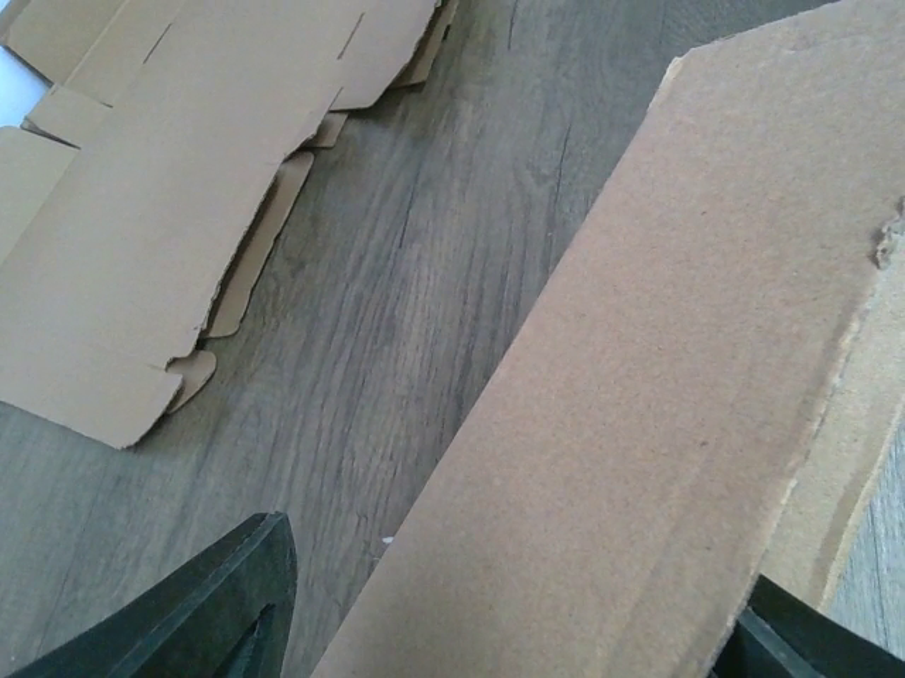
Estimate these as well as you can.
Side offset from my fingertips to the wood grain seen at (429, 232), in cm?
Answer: Estimate: 2.1 centimetres left.
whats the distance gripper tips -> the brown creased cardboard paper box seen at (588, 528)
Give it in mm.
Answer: roughly 24 millimetres
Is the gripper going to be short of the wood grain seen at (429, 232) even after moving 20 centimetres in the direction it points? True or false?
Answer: True
